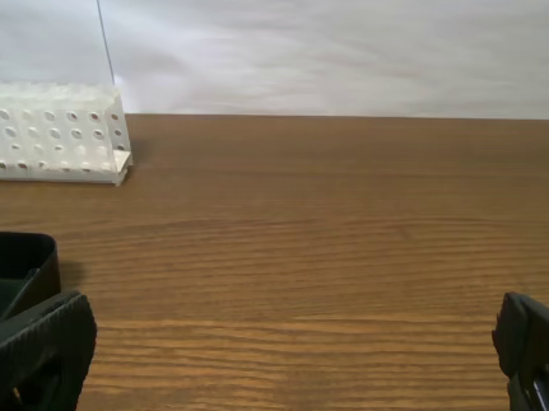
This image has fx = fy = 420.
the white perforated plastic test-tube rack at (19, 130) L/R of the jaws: Left
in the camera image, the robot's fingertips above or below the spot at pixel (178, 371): Above
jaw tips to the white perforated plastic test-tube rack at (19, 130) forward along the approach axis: 33 cm
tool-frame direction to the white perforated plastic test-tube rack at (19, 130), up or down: Down
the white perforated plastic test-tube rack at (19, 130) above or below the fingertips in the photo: Above
